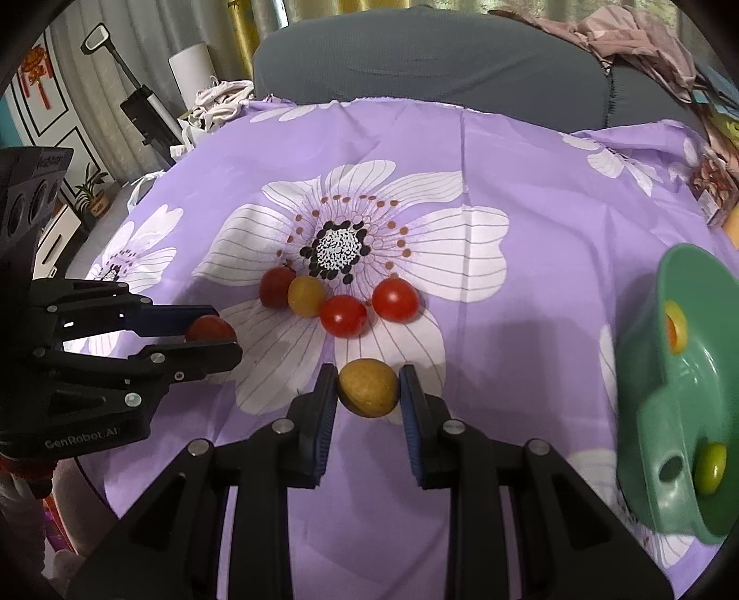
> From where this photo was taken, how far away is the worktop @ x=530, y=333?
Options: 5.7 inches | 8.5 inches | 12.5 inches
5.7 inches
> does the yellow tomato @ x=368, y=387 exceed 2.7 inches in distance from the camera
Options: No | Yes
Yes
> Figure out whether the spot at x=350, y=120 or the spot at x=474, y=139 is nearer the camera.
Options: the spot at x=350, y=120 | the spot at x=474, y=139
the spot at x=474, y=139
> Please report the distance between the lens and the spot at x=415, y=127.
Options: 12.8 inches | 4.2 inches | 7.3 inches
12.8 inches
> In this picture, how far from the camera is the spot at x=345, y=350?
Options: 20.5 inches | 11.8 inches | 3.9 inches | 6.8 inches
6.8 inches
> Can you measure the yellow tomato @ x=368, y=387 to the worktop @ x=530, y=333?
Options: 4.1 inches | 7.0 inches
4.1 inches
